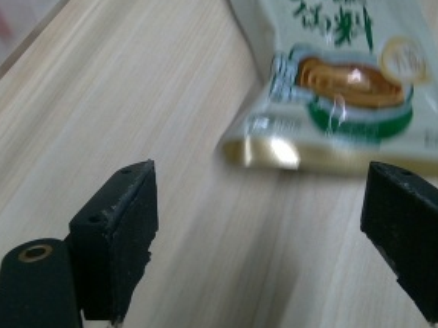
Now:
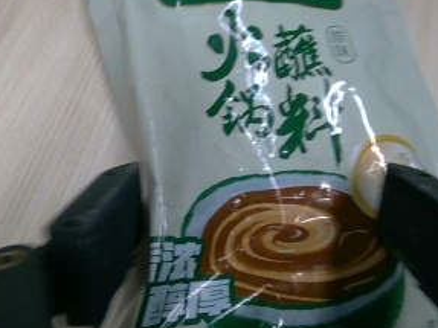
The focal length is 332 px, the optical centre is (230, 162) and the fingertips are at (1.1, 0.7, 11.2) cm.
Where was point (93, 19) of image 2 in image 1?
out of view
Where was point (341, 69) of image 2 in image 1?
[372, 2]
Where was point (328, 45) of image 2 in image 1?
out of view
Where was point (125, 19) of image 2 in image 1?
out of view
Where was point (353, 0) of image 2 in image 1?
out of view
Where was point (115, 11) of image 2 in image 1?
out of view
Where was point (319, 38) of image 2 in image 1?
out of view
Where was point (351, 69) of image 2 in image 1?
[378, 3]
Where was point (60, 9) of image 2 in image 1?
out of view
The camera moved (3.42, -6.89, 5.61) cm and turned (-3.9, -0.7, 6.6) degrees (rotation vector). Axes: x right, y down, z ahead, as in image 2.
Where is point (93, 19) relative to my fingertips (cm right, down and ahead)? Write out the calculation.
Match in image 1: out of view, so can't triangulate
Depth by eye ≈ 13.0 cm
Right of the camera = (x − centre x) × depth ÷ focal length = (93 − 230) × 13.0 ÷ 332 = -5.4 cm
Down from the camera = (y − centre y) × depth ÷ focal length = (19 − 162) × 13.0 ÷ 332 = -5.6 cm
From the fingertips = (right, down, depth) − fingertips = (-5.4, -5.6, 13.0) − (1.1, 0.7, 11.2) = (-6.5, -6.3, 1.8) cm
Would the fingertips close on that exact spot? no
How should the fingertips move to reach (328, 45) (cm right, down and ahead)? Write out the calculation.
Match in image 1: out of view, so can't triangulate
Depth by eye ≈ 12.0 cm
Right of the camera = (x − centre x) × depth ÷ focal length = (328 − 230) × 12.0 ÷ 332 = 3.5 cm
Down from the camera = (y − centre y) × depth ÷ focal length = (45 − 162) × 12.0 ÷ 332 = -4.2 cm
From the fingertips = (right, down, depth) − fingertips = (3.5, -4.2, 12.0) − (1.1, 0.7, 11.2) = (2.4, -4.9, 0.8) cm
Would the fingertips close on that exact spot? no
